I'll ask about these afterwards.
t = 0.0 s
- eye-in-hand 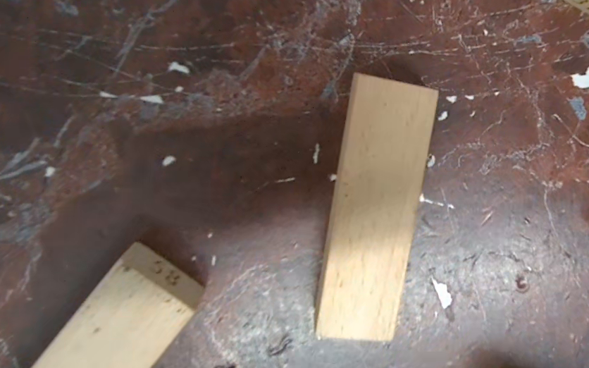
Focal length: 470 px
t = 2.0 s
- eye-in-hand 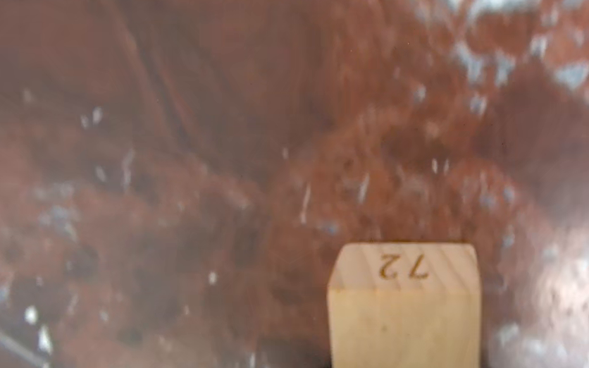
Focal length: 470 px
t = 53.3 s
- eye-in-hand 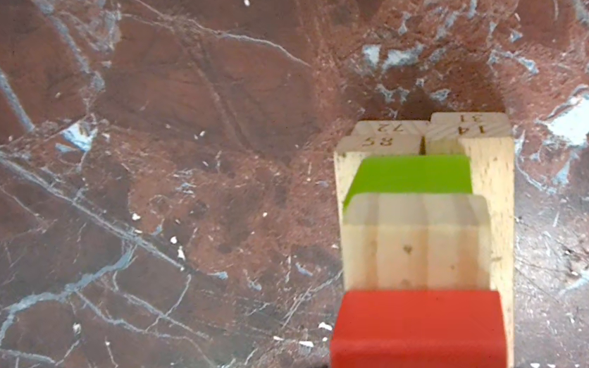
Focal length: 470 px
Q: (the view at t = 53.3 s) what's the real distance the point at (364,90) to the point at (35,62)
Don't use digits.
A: Four inches.
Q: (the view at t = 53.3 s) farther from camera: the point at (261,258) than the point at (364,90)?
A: Yes.
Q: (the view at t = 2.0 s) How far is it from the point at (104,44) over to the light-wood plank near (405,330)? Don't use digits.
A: Three inches.
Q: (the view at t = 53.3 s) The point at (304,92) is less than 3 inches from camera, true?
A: No.
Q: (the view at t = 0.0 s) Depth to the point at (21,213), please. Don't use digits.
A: Six inches.
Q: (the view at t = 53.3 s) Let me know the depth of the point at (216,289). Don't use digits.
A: Eight inches.
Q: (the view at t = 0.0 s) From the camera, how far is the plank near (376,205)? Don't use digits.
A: Six inches.
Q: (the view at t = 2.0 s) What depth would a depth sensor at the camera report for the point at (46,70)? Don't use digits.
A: Four inches.
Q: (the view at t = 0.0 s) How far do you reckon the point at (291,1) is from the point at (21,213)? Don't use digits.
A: Four inches.
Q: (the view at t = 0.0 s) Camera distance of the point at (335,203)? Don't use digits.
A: Six inches.
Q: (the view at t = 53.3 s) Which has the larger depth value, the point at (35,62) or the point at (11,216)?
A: The point at (11,216).
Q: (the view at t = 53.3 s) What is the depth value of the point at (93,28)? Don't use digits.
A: Seven inches.
